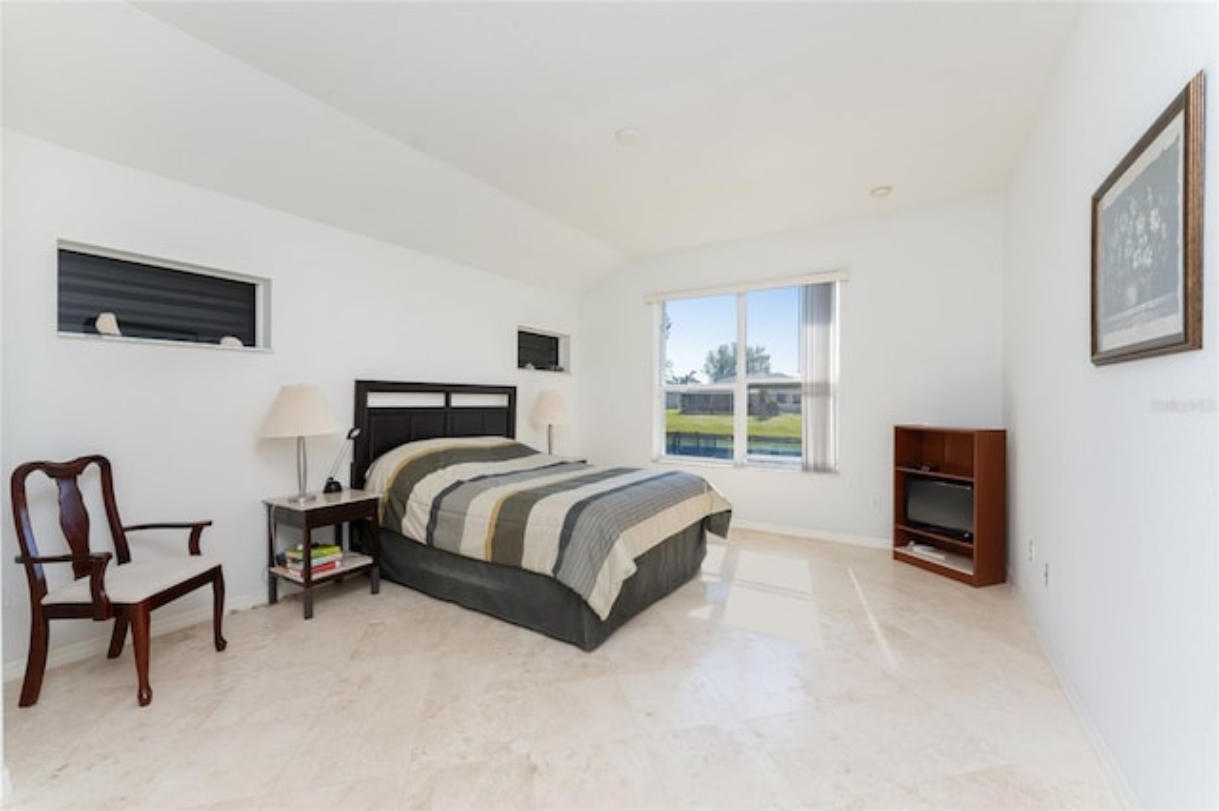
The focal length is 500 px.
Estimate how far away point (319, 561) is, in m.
2.873
